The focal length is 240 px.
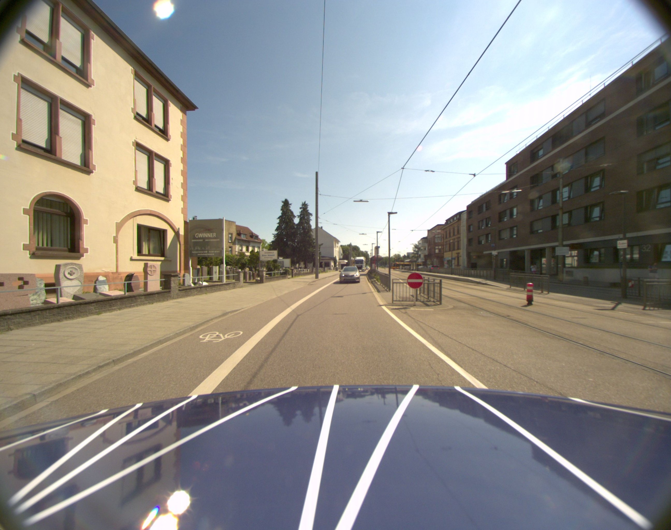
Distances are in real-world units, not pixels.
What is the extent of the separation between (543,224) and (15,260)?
41358 millimetres

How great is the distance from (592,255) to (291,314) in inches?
1191

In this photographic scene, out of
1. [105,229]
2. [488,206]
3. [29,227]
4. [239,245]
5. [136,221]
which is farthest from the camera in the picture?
[239,245]

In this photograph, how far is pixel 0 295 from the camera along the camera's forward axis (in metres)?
5.52

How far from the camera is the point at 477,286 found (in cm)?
1867

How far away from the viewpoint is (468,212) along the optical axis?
50.9m

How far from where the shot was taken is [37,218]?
811cm

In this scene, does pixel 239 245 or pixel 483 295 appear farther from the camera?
pixel 239 245

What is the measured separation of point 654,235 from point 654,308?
1515 centimetres

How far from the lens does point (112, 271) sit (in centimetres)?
1003

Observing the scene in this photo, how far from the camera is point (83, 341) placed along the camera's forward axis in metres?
5.00

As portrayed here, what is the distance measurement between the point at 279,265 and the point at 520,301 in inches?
851

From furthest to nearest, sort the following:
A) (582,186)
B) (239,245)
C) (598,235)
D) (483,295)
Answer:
(239,245) → (582,186) → (598,235) → (483,295)

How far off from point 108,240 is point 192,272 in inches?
150

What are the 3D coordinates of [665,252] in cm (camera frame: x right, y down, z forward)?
(2383, -106, 1706)

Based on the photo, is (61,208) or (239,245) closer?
(61,208)

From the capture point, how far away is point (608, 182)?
20.7m

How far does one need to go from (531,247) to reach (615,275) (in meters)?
12.5

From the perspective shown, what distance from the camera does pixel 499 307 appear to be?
937 centimetres

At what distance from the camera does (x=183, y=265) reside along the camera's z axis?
1350 centimetres

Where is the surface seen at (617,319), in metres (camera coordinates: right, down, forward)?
(8.40, 1.56, 7.06)

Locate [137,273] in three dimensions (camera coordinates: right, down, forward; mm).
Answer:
(-7450, 234, 8786)

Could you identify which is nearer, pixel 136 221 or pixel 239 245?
pixel 136 221
